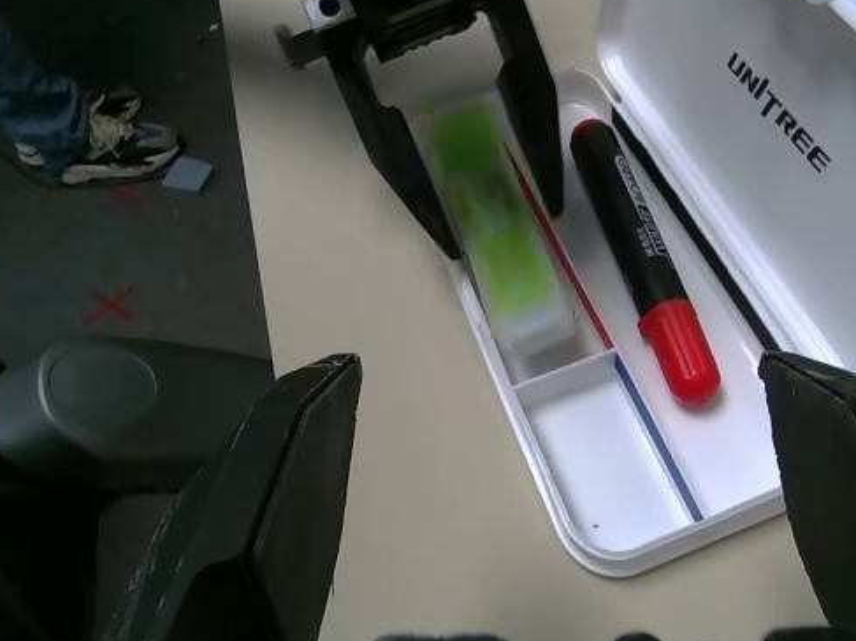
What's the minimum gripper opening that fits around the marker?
1.6 cm
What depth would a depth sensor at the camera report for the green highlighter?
23.5 cm
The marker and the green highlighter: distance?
4.9 cm
